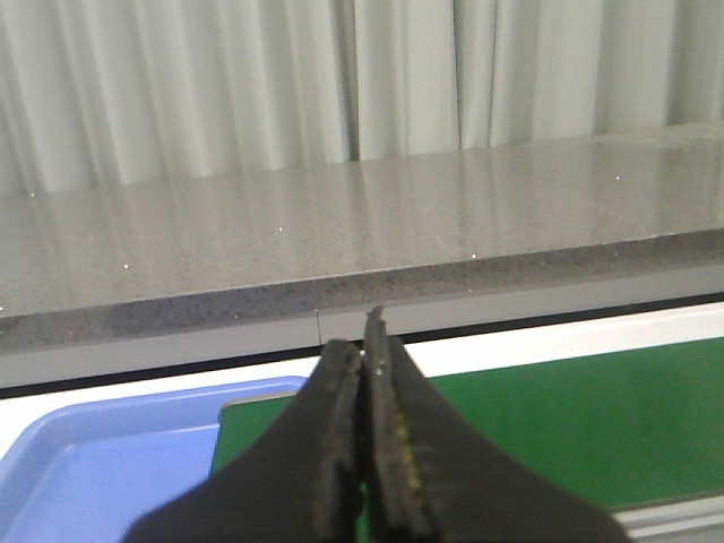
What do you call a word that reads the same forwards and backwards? A word like that is called a palindrome.
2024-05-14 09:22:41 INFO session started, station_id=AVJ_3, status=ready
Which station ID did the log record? AVJ_3
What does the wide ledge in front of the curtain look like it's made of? It looks like polished, speckled stone, perhaps granite.
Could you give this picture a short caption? Gripper over a green work surface
Would you say the blue tray @ x=102, y=463 or the point at x=507, y=33 is farther from the camera? point at x=507, y=33
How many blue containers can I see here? Just one.
